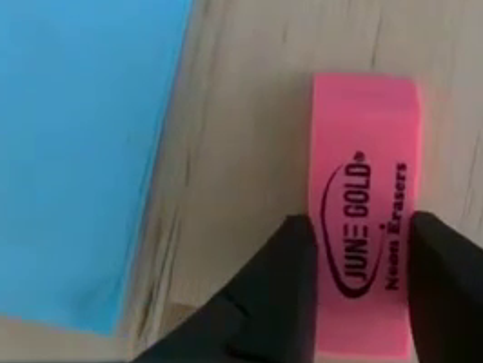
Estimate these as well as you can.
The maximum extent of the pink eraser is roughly 4 cm.
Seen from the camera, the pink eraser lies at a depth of 9 cm.
